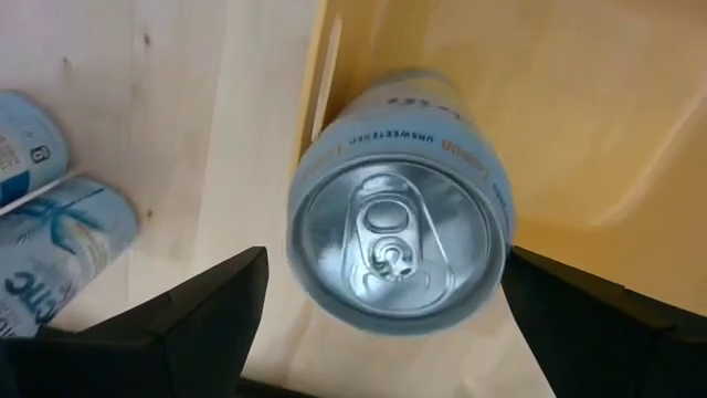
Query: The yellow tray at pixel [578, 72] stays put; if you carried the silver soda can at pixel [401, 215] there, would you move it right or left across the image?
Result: right
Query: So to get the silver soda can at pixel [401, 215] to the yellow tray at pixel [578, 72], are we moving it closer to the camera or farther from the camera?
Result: farther
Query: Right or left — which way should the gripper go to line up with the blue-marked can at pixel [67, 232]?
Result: left
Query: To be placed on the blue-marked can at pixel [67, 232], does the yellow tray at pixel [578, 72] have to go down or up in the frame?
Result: down
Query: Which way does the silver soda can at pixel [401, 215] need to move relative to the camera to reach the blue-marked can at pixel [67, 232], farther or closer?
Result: farther
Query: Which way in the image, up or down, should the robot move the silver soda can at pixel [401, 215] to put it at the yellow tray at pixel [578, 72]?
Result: up
